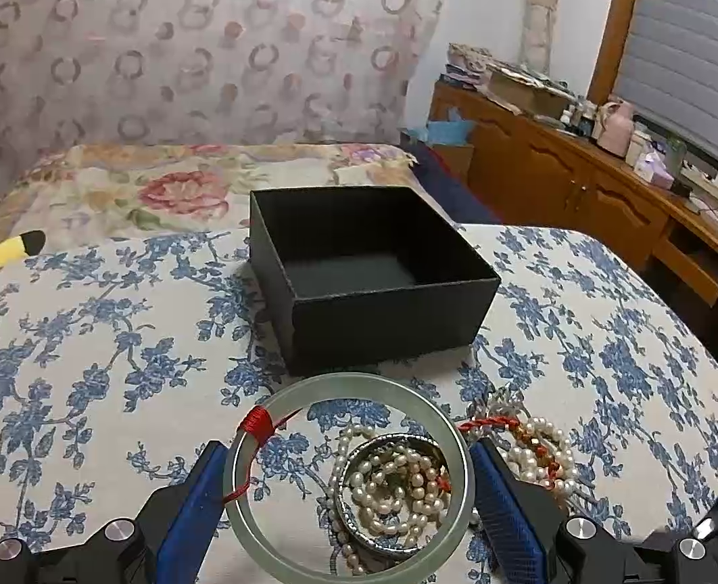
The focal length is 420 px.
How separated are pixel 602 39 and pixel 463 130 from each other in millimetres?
913

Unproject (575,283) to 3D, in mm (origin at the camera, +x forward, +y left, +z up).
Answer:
(376, -215, 13)

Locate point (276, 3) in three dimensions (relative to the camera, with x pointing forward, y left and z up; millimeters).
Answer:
(1614, 376, 1391)

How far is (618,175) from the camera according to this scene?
4.056 feet

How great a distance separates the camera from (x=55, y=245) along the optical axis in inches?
27.78

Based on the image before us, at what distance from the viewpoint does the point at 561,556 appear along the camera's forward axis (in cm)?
6.3

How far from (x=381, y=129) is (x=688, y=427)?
2.21m

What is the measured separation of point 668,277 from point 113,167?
1867 mm

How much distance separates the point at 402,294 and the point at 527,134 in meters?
1.71

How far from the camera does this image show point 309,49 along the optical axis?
181.8cm

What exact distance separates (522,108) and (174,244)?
1772 mm

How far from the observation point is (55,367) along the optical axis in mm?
201

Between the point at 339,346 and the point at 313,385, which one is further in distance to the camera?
the point at 339,346

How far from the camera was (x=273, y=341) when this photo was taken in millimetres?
248

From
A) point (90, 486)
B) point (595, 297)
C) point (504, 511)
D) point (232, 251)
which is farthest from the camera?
point (595, 297)

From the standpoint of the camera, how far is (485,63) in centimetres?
183.5

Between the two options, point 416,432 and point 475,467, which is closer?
point 475,467

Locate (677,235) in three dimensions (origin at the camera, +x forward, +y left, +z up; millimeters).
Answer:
(1085, -1061, 225)

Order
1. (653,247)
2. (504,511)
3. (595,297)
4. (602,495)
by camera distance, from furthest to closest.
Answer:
(653,247) > (595,297) > (602,495) > (504,511)

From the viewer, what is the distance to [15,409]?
0.559 ft

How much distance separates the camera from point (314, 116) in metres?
2.05

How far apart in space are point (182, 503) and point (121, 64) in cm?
209.4

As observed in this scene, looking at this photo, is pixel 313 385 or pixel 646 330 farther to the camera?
pixel 646 330
